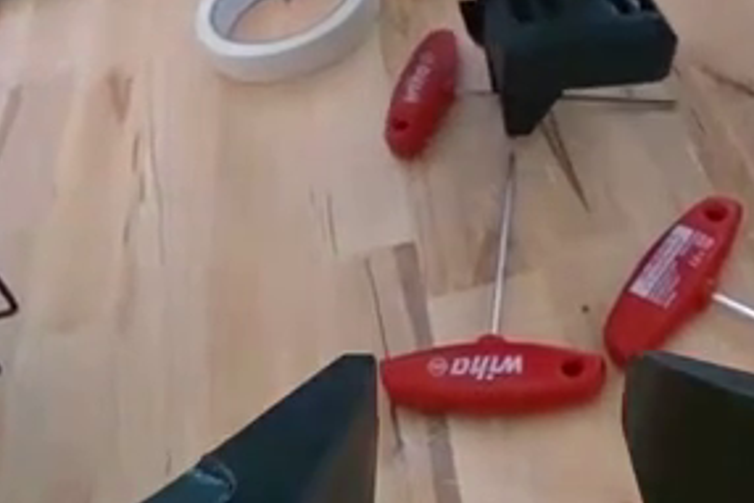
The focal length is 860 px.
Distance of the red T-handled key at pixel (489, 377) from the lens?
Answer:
28.8 cm
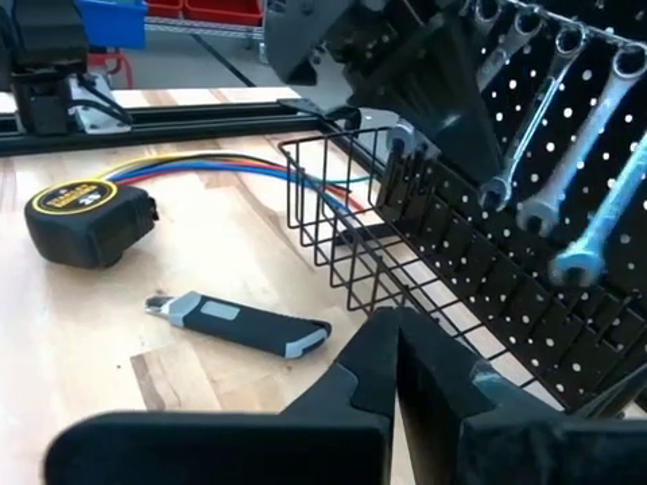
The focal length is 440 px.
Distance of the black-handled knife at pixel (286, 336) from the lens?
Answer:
33.8 cm
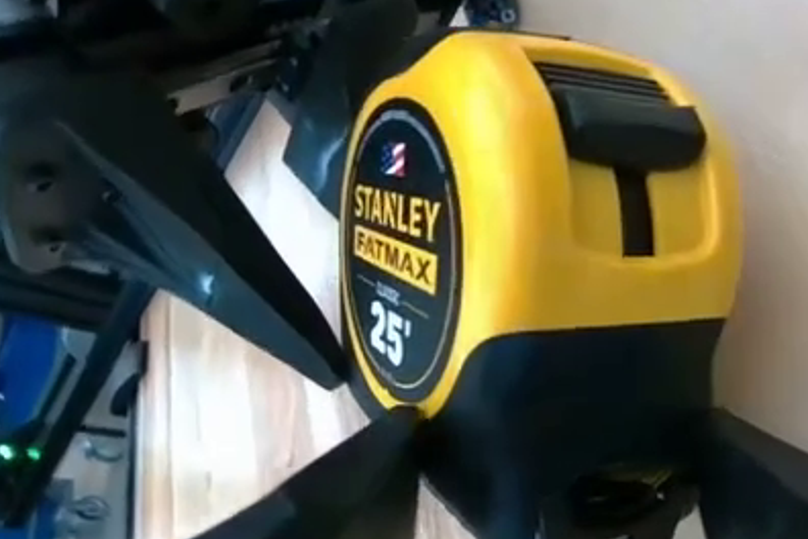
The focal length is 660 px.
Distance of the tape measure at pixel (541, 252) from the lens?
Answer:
8.2 cm
